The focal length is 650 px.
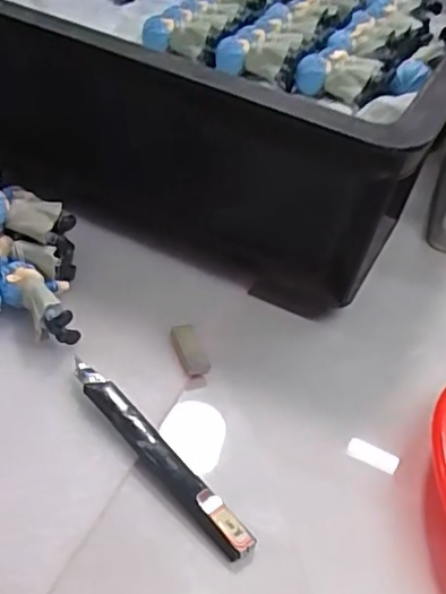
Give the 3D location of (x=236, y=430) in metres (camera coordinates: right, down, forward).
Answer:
(0.006, 0.075, 0.352)

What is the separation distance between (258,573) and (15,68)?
35.3 cm

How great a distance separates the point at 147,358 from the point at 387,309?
0.166m

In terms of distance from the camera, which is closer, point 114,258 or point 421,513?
point 421,513

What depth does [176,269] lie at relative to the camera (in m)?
0.447

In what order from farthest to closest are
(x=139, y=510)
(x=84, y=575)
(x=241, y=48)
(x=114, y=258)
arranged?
(x=241, y=48) > (x=114, y=258) > (x=139, y=510) > (x=84, y=575)

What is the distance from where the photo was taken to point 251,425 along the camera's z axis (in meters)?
0.359

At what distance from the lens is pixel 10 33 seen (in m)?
0.416

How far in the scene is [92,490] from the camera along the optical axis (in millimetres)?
310

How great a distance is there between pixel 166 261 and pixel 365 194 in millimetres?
143

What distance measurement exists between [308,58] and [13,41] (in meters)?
0.217

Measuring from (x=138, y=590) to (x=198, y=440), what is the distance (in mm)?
89

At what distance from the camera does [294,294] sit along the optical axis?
0.430m

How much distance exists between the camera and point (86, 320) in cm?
39.9

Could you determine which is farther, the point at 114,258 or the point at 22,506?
the point at 114,258

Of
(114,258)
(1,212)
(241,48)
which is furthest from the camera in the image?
(241,48)

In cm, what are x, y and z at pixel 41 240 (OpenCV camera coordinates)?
(-11.3, -3.4, 39.7)

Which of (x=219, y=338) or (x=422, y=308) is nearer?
(x=219, y=338)

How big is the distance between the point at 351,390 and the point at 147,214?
18.8 cm

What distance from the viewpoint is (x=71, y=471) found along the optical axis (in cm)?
31.5

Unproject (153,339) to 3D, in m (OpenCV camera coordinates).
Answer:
(-0.043, 0.028, 0.391)

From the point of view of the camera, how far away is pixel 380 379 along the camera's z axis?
0.400 meters

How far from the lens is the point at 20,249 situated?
397mm
